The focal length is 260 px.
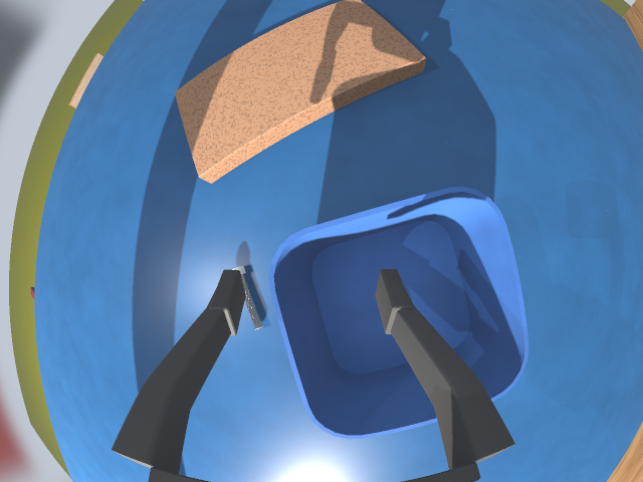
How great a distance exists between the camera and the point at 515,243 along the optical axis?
182 mm

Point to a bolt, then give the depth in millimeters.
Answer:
(249, 300), 209 millimeters

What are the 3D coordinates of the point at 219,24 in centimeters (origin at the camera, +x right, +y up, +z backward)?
(-14.3, 30.4, -26.2)

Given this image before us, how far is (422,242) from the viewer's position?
194 mm

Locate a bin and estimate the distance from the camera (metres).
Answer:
(440, 281), 0.189 metres

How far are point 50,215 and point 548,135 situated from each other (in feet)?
2.461

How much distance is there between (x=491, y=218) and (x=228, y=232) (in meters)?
0.204

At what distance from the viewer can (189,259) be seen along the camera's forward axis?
0.233m

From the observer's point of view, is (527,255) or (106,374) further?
(106,374)

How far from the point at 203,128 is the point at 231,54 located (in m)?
0.094

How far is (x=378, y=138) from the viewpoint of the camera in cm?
21.0

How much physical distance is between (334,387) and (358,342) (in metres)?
0.046

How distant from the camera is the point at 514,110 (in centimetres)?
18.8

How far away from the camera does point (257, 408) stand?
0.209 m

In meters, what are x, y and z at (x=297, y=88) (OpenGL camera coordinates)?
(-0.021, 0.133, -0.203)

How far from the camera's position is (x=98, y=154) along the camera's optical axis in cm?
28.2

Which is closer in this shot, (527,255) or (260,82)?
(527,255)

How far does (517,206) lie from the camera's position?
18.3 cm

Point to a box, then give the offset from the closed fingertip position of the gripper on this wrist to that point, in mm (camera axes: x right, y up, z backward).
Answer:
(289, 82), offset (-23, 161, -87)

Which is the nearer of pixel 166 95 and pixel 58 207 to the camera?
pixel 166 95
